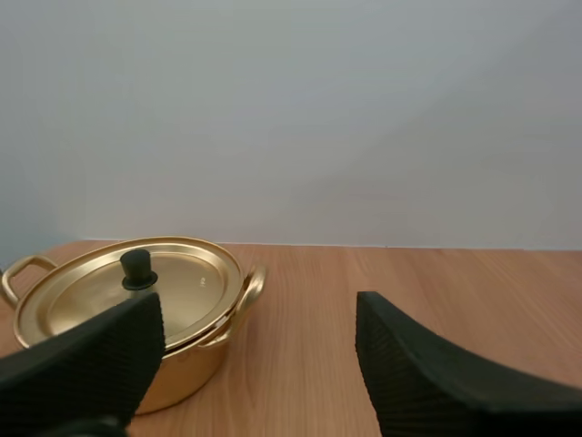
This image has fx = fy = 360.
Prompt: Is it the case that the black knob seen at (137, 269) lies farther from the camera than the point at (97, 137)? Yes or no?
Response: No

